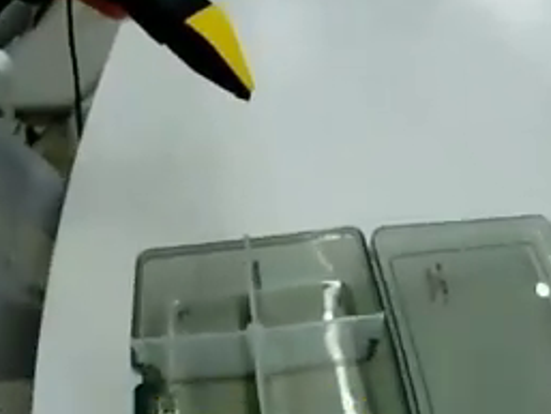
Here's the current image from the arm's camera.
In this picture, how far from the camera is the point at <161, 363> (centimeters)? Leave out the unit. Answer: 19.7
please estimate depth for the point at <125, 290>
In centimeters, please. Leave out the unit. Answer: 25.9
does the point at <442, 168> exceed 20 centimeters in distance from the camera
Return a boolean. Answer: True
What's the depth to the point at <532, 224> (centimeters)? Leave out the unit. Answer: 23.4
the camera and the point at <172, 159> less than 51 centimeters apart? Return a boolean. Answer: True
